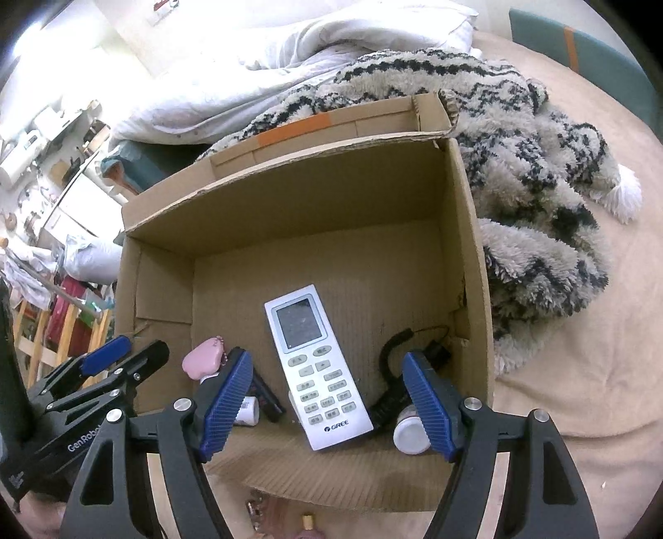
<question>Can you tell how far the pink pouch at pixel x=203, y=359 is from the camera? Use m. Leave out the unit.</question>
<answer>0.228</answer>
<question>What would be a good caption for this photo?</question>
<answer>Gripper jaws reach toward an open cardboard box of small household items.</answer>
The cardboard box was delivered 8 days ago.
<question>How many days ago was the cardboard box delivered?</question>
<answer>The cardboard box was delivered 8 days ago.</answer>
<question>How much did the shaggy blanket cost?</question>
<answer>I can't tell from the photo.</answer>
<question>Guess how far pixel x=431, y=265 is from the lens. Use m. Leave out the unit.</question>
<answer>0.192</answer>
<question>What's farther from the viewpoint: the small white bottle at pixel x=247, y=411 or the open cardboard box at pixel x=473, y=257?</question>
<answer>small white bottle</answer>
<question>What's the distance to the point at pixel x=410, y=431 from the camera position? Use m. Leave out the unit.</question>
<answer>0.137</answer>
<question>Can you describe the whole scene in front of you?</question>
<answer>An open cardboard box holding a few small items sits on a beige surface, with a shaggy black-and-white blanket and white bedding behind it. Black grippers with blue pads reach in from the bottom and left, and a cluttered area of the room is visible on the left.</answer>
